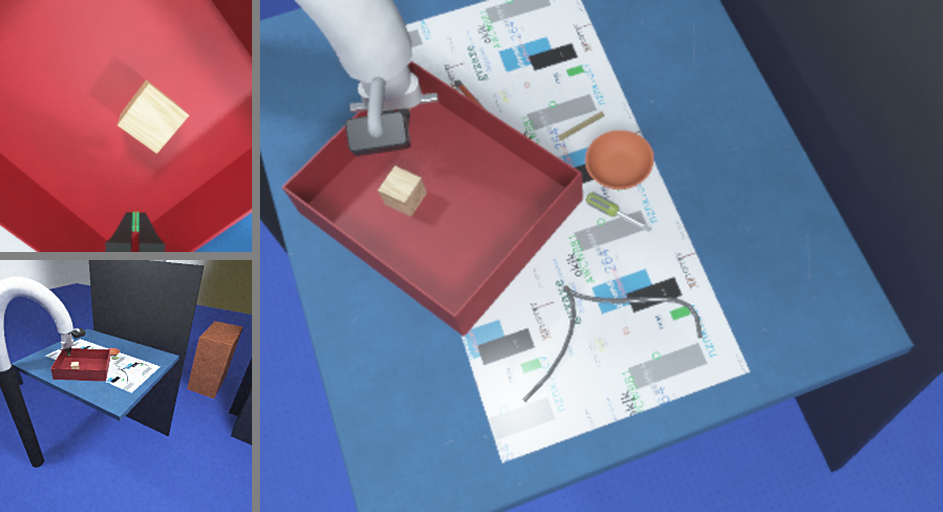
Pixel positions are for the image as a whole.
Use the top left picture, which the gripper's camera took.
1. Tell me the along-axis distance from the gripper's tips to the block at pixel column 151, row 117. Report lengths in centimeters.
Around 1.7 cm forward.
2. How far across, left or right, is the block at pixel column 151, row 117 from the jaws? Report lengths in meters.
0.011 m to the right, approximately.
